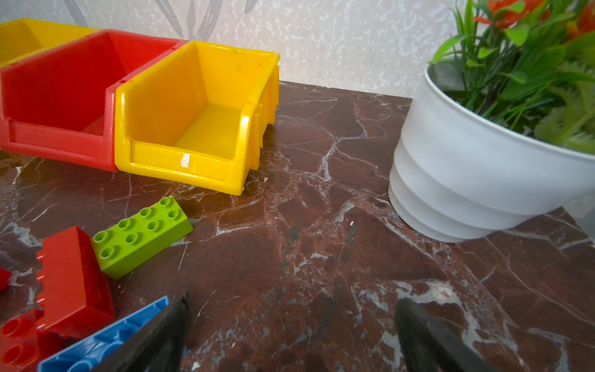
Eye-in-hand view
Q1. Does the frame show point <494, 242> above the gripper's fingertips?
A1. Yes.

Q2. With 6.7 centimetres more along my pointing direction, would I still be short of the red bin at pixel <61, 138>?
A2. Yes

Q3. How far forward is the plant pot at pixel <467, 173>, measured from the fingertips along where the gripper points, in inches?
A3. Estimated 2.6 inches.

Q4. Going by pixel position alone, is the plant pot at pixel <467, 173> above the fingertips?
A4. Yes.

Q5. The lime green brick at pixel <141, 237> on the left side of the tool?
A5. Yes

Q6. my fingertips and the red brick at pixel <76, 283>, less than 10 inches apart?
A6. Yes

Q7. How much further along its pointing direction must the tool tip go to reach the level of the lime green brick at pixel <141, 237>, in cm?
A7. Roughly 7.0 centimetres.

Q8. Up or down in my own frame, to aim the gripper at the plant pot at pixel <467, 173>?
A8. To aim directly at the plant pot at pixel <467, 173>, the end effector must shift, in its own frame, up.

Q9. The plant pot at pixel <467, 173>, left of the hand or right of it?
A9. I'm going with right.

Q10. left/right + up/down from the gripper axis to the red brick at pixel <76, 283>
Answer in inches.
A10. Aligning the claw with the red brick at pixel <76, 283> in the gripper's own frame takes 5.4 inches left and 0.9 inches down.

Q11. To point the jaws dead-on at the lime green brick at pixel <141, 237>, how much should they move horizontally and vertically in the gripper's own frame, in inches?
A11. It's 4.7 inches left and 0.8 inches down in the gripper's frame.

